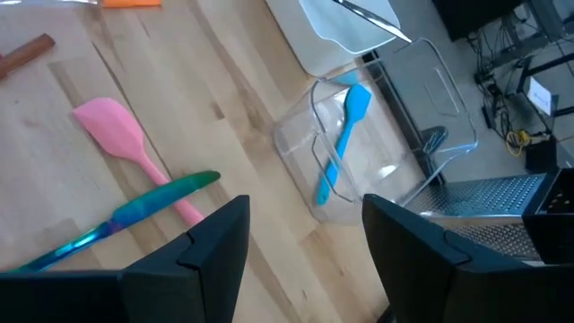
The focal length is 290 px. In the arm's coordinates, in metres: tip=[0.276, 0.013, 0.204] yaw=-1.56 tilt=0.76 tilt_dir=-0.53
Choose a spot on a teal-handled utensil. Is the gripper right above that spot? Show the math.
Teal-handled utensil: pixel (143, 211)
Spot straight below the gripper: (203, 229)
Error right in the picture ≈ -0.058 m
Error up in the picture ≈ 0.015 m
Picture right, in the arm's axes = (cos(yaw), sin(yaw)) = (cos(-1.56), sin(-1.56)) = (0.011, -1.000)
Picture up, in the arm's axes = (-sin(yaw), cos(yaw)) = (1.000, 0.011)
Move = error right × picture right + error up × picture up = -0.058 × (0.011, -1.000) + 0.015 × (1.000, 0.011) = (0.014, 0.058) m
Goal = tip + move = (0.276, 0.013) + (0.014, 0.058) = (0.290, 0.071) m
Distance to move = √(0.014² + 0.058²) = 0.060 m
Lined up (within 0.02 m)? 0.060 ≥ 0.02, so no
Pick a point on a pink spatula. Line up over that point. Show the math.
Pink spatula: pixel (121, 139)
Spot straight below the gripper: (203, 229)
Error right in the picture ≈ -0.085 m
Error up in the picture ≈ 0.081 m
Picture right, in the arm's axes = (cos(yaw), sin(yaw)) = (cos(-1.56), sin(-1.56)) = (0.011, -1.000)
Picture up, in the arm's axes = (-sin(yaw), cos(yaw)) = (1.000, 0.011)
Move = error right × picture right + error up × picture up = -0.085 × (0.011, -1.000) + 0.081 × (1.000, 0.011) = (0.080, 0.086) m
Goal = tip + move = (0.276, 0.013) + (0.080, 0.086) = (0.356, 0.099) m
Distance to move = √(0.080² + 0.086²) = 0.117 m
Already lined up (within 0.02 m)? 0.117 ≥ 0.02, so no
